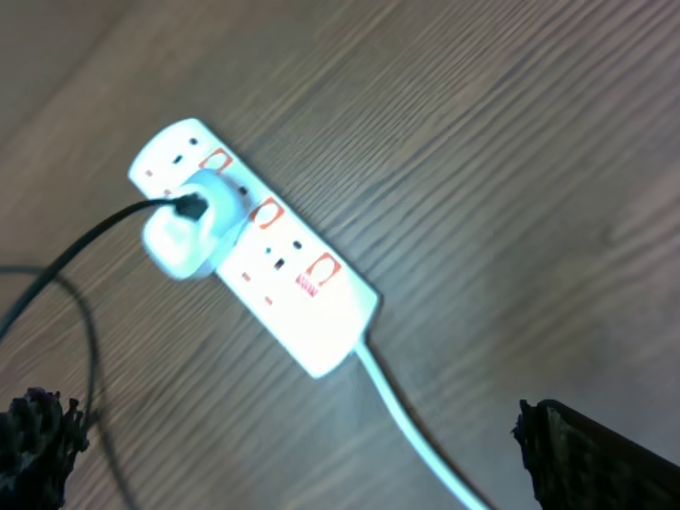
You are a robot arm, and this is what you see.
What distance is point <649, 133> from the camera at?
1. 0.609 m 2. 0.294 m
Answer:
2
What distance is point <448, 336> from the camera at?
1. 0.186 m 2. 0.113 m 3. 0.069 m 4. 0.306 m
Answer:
4
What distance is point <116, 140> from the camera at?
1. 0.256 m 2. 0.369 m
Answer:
2
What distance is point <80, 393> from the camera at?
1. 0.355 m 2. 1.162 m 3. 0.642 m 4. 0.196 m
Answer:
1
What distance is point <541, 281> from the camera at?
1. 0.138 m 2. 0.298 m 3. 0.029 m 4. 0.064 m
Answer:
2
